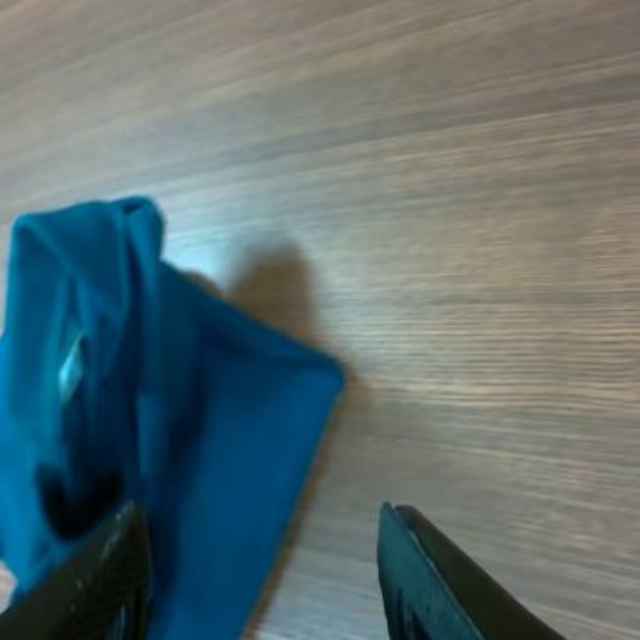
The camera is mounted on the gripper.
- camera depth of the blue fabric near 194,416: 35.1 cm.
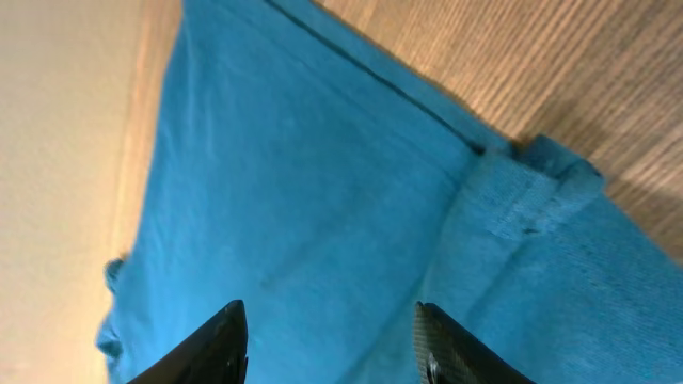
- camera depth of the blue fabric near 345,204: 21.0 cm.
